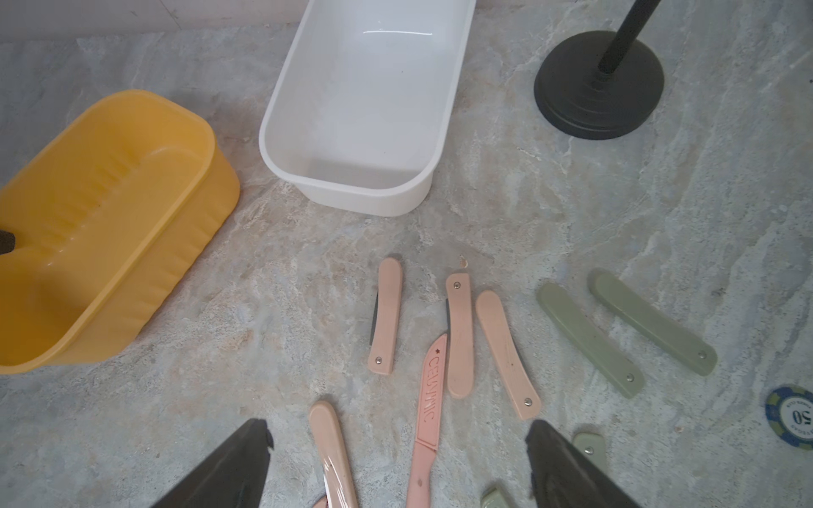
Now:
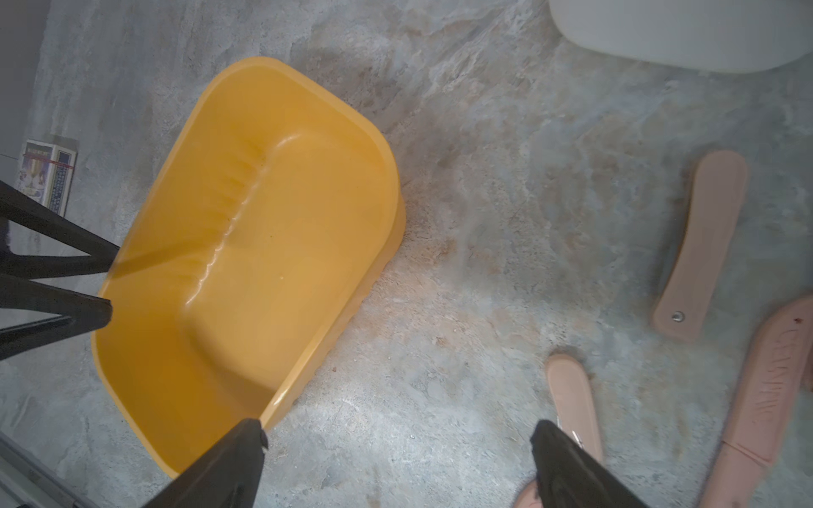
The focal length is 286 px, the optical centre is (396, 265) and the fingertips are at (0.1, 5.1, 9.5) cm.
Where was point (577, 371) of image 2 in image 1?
[327, 412]
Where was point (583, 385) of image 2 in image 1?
[332, 421]
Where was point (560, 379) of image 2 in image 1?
[317, 421]
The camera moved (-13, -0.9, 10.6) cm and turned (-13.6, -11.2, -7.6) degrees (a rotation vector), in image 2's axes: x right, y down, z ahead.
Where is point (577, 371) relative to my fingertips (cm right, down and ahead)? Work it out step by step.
Same point in image 1: (327, 412)
Lens distortion: small
Without the rotation = (327, 412) rotated by (13.6, 11.2, 7.6) degrees = (375, 326)
Disparity in x = 375 − 577 = -202 px
Pixels from centre = 375 − 396 = -21 px
Depth = (focal length × move right − pixels from centre × move ahead) ÷ disparity = (286 × (-13) − (-21) × 10.6) ÷ (-202) = (-3718 − (-222.6)) ÷ (-202) = -3495.4 ÷ (-202) = 17.3 cm
Right of the camera ≈ 11.1 cm
Down from the camera ≈ 6.0 cm
Offset = (right, down, depth) − fingertips = (11.1, 6.0, 17.3) − (0.1, 5.1, 9.5) = (11.0, 0.9, 7.8) cm
Would closing now pinch that exact spot? no
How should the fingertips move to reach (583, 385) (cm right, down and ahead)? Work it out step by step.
Same point in image 1: (332, 421)
Lens distortion: small
Without the rotation = (332, 421) rotated by (13.6, 11.2, 7.6) degrees = (379, 334)
Disparity in x = 379 − 583 = -204 px
Pixels from centre = 379 − 396 = -17 px
Depth = (focal length × move right − pixels from centre × move ahead) ÷ disparity = (286 × (-13) − (-17) × 10.6) ÷ (-204) = (-3718 − (-180.2)) ÷ (-204) = -3537.8 ÷ (-204) = 17.3 cm
Right of the camera ≈ 11.4 cm
Down from the camera ≈ 6.8 cm
Offset = (right, down, depth) − fingertips = (11.4, 6.8, 17.3) − (0.1, 5.1, 9.5) = (11.3, 1.7, 7.8) cm
Would closing now pinch that exact spot? no
